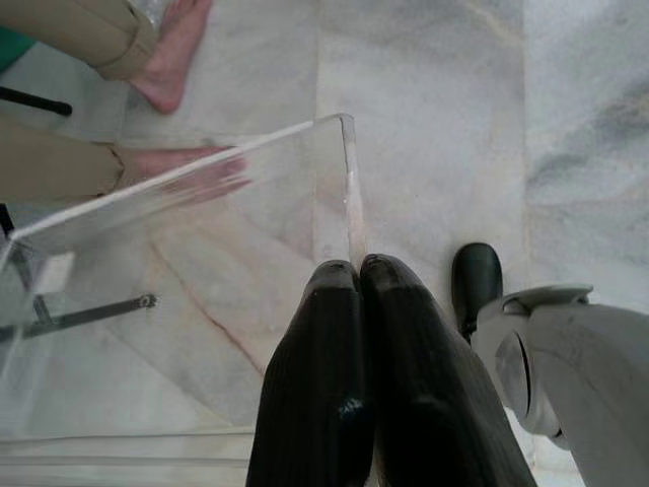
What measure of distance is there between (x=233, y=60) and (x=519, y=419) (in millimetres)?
715

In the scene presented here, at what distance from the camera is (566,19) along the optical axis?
617 mm

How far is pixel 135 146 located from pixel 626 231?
0.851 m

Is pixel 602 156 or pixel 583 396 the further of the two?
pixel 602 156

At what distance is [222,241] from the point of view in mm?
739

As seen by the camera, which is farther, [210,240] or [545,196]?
[210,240]

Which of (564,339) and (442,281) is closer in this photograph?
(564,339)

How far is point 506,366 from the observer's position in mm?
309

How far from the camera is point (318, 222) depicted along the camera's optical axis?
0.653 metres

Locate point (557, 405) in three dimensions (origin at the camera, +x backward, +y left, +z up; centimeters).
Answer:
(-22.8, -12.8, -9.2)

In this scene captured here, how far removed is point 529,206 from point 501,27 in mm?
281

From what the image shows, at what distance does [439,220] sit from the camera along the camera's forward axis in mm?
636

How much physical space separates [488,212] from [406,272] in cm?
58.8

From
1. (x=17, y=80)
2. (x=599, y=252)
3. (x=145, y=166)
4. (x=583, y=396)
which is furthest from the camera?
(x=17, y=80)

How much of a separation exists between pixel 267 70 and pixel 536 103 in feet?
1.465

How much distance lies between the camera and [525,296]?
1.040 ft

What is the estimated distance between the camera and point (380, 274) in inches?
3.13

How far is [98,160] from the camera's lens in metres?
0.619

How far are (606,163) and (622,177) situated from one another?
0.091ft

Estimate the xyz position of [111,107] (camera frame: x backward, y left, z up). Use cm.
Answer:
(-83.0, 43.8, 26.9)

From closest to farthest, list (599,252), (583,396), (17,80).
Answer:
(583,396)
(599,252)
(17,80)

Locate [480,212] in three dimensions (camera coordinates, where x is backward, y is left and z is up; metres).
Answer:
(-0.623, -0.231, 0.042)

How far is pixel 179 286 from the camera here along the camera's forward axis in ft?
2.550
